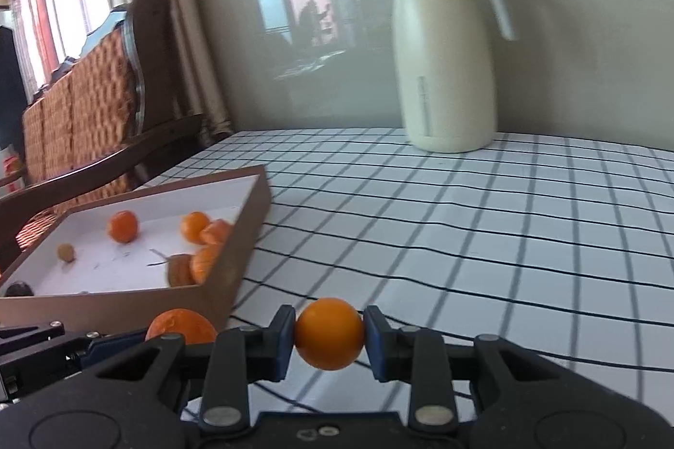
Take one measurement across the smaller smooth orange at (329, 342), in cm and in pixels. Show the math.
True size ≈ 2.8 cm
Edges: (329, 297), (329, 371)
Size in pixels = 371 - 297 = 74 px
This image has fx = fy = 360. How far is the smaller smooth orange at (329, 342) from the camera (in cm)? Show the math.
Depth = focal length · true size / size in pixels = 360 · 2.8 / 74 = 13.6 cm
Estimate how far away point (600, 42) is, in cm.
35.4
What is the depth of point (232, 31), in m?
0.695
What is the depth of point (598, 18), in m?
0.337
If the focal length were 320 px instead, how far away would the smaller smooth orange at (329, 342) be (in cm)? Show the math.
Depth = focal length · true size / size in pixels = 320 · 2.8 / 74 = 12.1 cm
